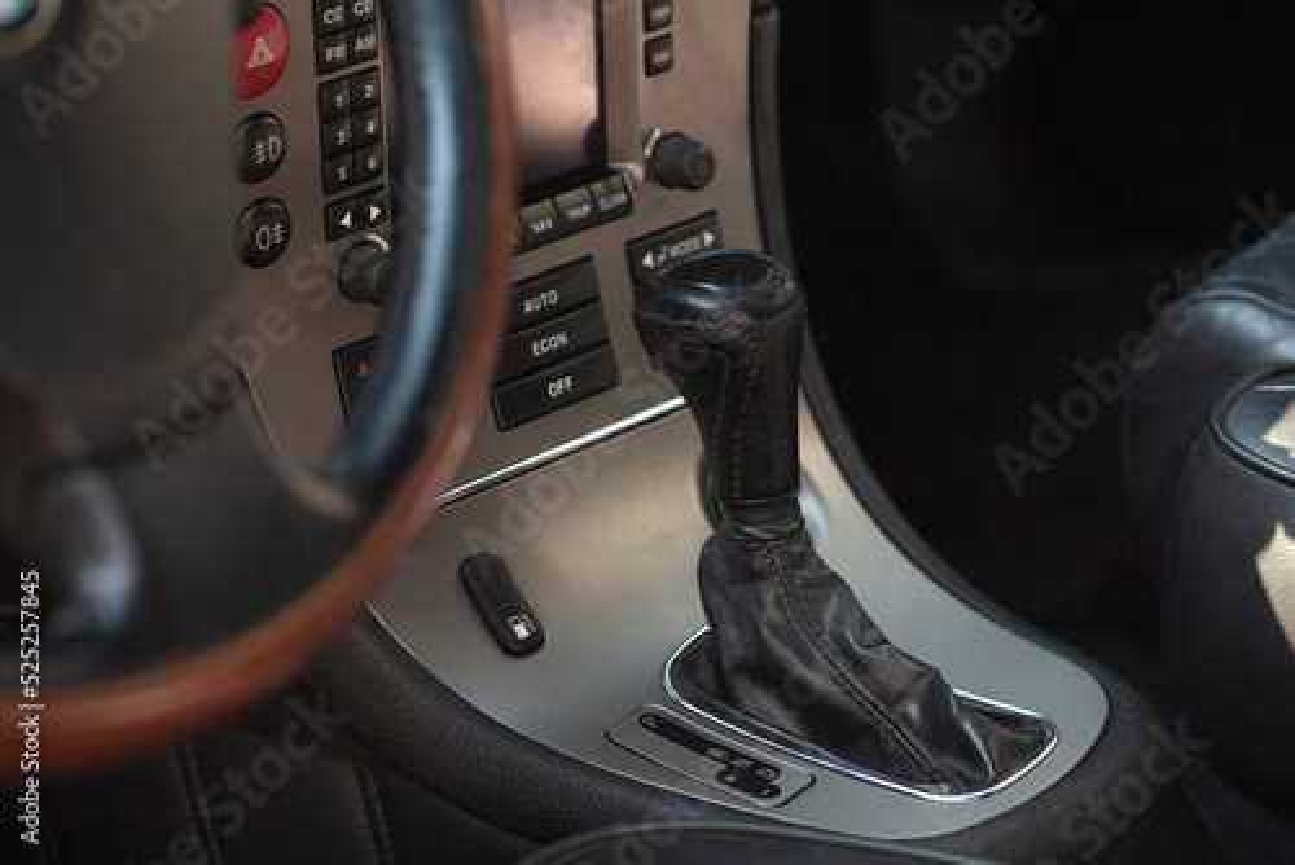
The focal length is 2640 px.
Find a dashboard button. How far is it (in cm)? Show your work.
Location: (555, 387)
Opposite edges: (495, 413), (615, 363)
Apparent span = √((615 - 495)² + (413 - 363)²) = 130 px
Physical span ≈ 5.4 cm
Depth = focal length × physical span / apparent span = 2640 × 5.4 / 130 = 109.7 cm
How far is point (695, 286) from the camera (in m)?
0.979
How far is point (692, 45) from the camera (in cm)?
114.5
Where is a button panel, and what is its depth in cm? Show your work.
Location: (552, 345)
Opposite edges: (519, 426), (586, 260)
Apparent span = √((586 - 519)² + (426 - 260)²) = 179 px
Physical span ≈ 7.5 cm
Depth = focal length × physical span / apparent span = 2640 × 7.5 / 179 = 110.6 cm
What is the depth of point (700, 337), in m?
0.976
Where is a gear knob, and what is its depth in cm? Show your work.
Location: (731, 363)
Opposite edges: (703, 255), (767, 498)
Apparent span = √((767 - 703)² + (498 - 255)²) = 251 px
Physical span ≈ 9.4 cm
Depth = focal length × physical span / apparent span = 2640 × 9.4 / 251 = 98.9 cm
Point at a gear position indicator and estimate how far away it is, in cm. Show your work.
Location: (708, 757)
Opposite edges: (617, 723), (799, 791)
Apparent span = √((799 - 617)² + (791 - 723)²) = 194 px
Physical span ≈ 7.5 cm
Depth = focal length × physical span / apparent span = 2640 × 7.5 / 194 = 102.1 cm
